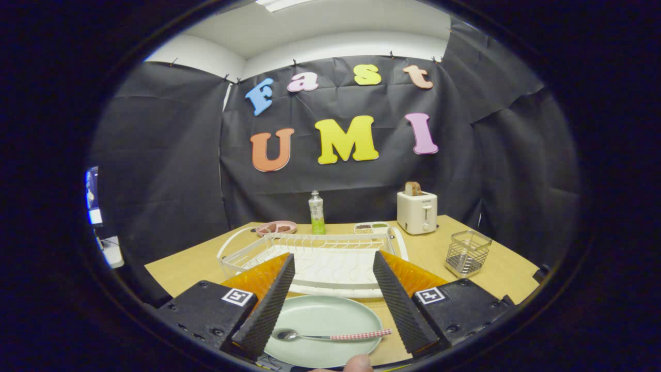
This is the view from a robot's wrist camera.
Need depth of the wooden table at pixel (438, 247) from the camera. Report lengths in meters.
Estimated at 0.404 meters.
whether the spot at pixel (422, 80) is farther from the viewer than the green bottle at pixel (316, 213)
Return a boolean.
true
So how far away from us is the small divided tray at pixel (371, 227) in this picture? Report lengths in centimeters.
Roughly 69.9 centimeters.
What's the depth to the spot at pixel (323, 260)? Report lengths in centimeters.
Roughly 40.4 centimeters.
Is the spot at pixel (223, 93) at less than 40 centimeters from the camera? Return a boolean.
false
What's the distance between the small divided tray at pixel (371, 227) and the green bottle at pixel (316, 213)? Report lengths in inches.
It comes to 9.8 inches.
